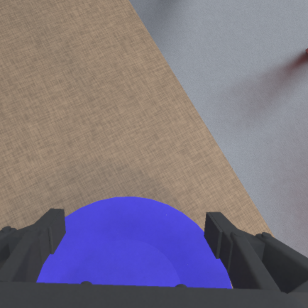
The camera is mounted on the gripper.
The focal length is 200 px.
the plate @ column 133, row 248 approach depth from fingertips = 5 cm
